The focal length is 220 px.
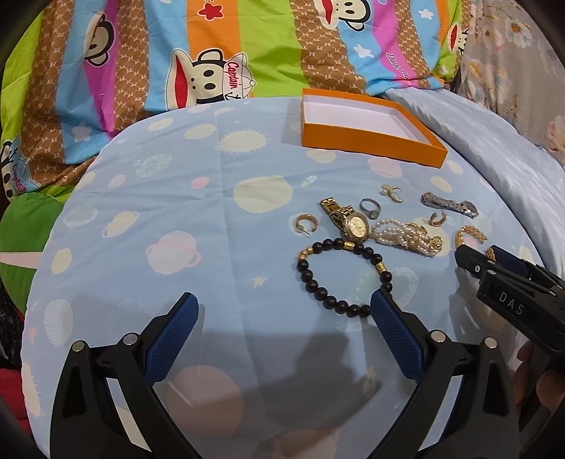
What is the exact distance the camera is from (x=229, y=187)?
7.91 inches

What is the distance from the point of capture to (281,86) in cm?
44.7

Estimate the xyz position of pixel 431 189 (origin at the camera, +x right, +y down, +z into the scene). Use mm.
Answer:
(178, -48, 212)

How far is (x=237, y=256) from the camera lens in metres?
0.153

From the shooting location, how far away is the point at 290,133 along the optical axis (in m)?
0.275

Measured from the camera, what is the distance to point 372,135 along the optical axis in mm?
227

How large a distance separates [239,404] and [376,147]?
285 mm

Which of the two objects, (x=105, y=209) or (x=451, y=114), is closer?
(x=105, y=209)

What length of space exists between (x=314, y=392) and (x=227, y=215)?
146mm

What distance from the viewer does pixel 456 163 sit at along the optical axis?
0.265 metres

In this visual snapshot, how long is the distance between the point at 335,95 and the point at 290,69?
0.176 m

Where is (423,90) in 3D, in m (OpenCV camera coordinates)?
(0.480, -0.471, 0.509)

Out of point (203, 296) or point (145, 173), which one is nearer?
point (203, 296)

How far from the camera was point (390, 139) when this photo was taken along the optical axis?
0.227 m

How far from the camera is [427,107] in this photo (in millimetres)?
355

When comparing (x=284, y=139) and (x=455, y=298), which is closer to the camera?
(x=455, y=298)

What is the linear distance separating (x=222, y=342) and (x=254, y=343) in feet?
0.063

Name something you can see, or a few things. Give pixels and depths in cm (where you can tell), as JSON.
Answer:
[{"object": "black bead bracelet", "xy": [344, 274]}, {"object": "gold watch", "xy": [348, 221], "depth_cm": 15.8}, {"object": "pearl bracelet", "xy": [406, 238]}]
